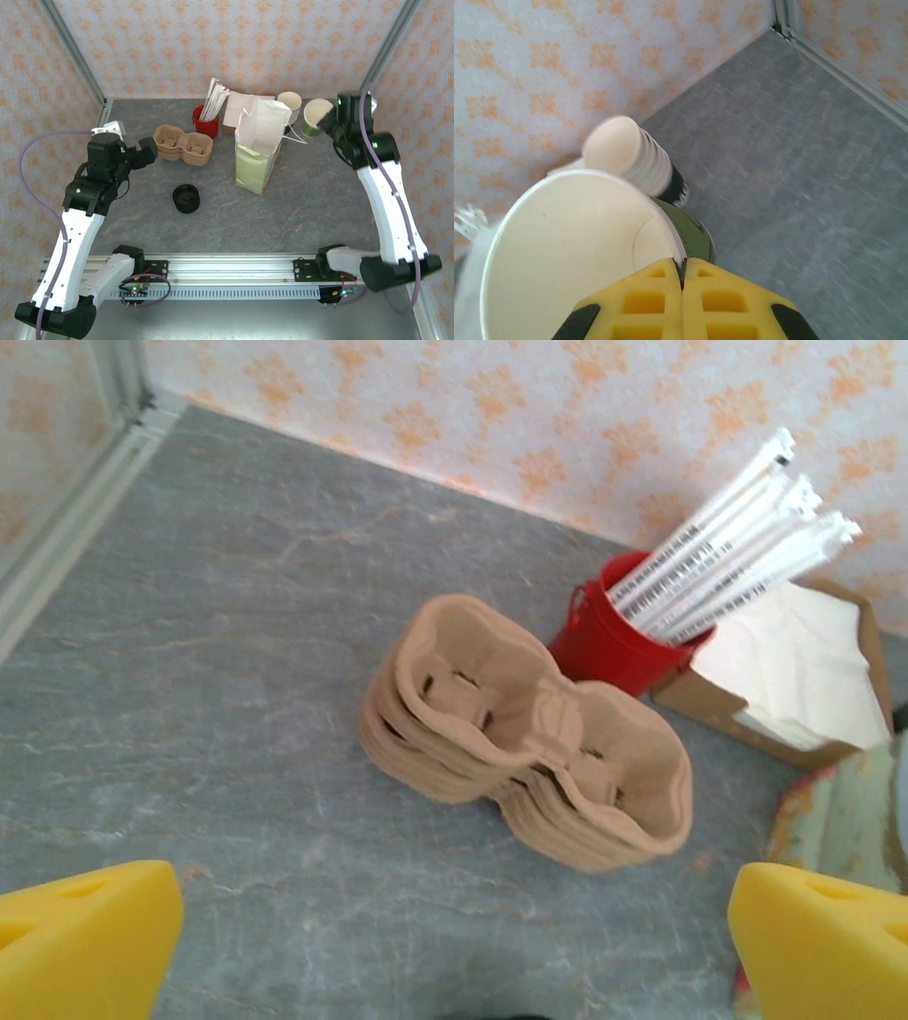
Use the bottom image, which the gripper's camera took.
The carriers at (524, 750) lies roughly 239 millimetres from the fingertips.
